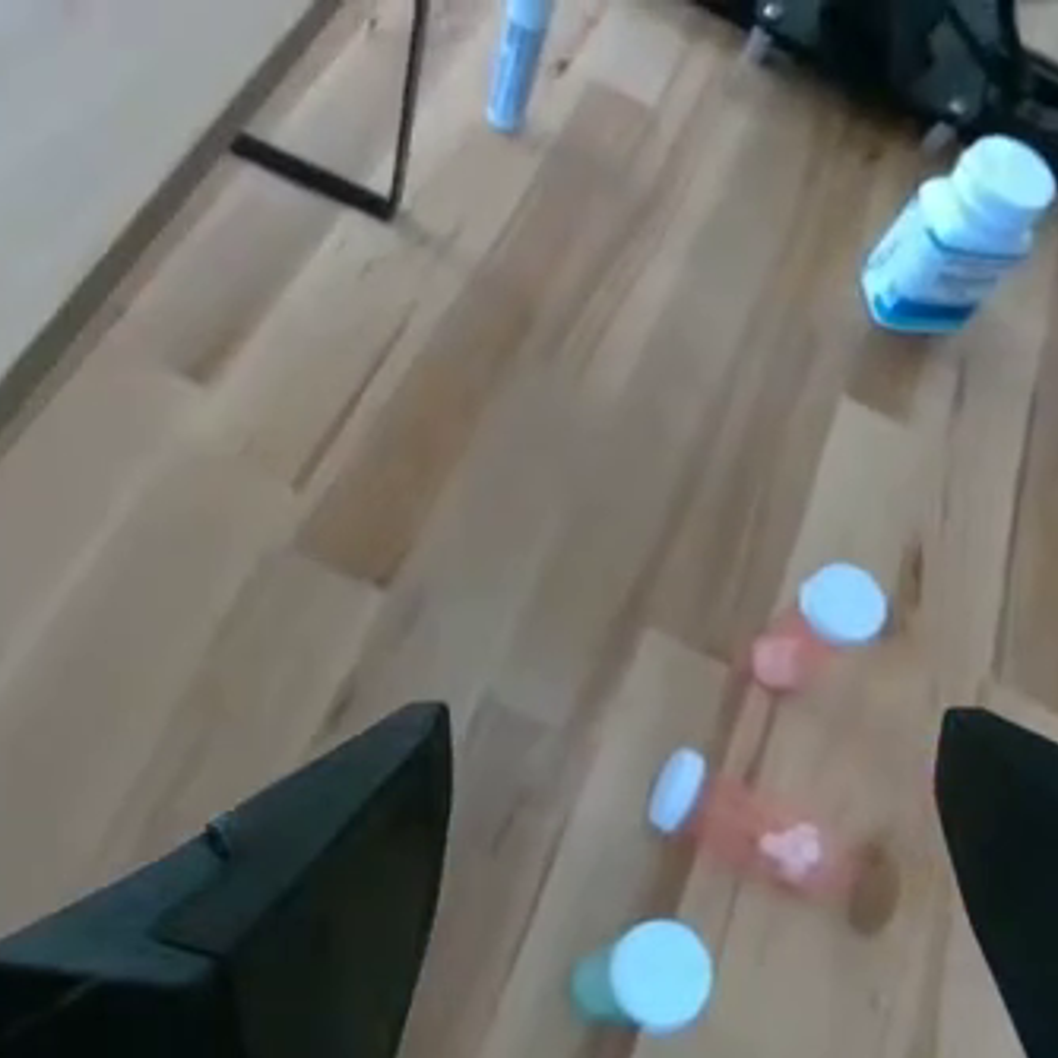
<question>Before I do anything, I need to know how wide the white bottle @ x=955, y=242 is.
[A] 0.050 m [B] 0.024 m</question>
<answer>[A] 0.050 m</answer>
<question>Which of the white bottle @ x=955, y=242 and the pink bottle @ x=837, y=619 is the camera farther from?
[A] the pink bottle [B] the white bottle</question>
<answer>[B] the white bottle</answer>
